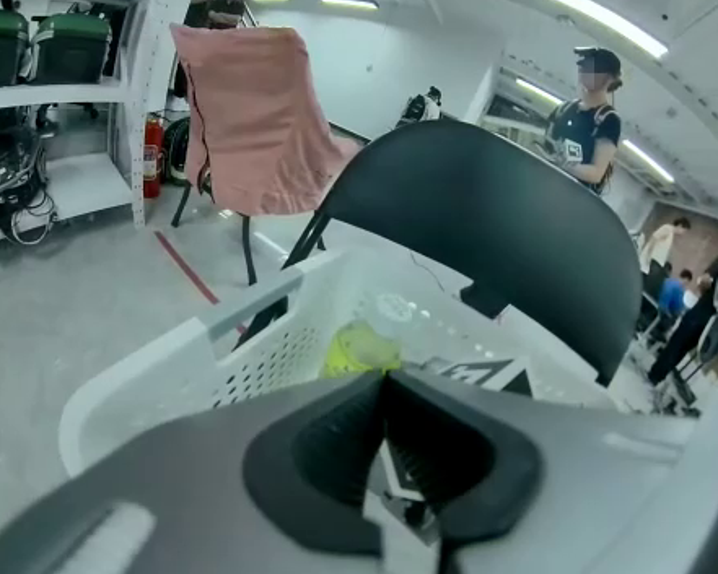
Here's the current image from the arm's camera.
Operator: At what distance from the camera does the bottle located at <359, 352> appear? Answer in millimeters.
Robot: I'd estimate 183 mm.
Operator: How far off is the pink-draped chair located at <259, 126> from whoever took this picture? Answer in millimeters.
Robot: About 595 mm from the camera.
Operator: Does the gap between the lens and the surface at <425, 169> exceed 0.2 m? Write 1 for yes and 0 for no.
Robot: 1
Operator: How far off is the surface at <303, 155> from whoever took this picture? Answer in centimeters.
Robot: It's roughly 72.1 cm from the lens.
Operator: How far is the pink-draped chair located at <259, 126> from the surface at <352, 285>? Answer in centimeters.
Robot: 63.6 cm
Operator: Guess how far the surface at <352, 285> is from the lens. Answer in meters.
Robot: 0.256 m from the camera.
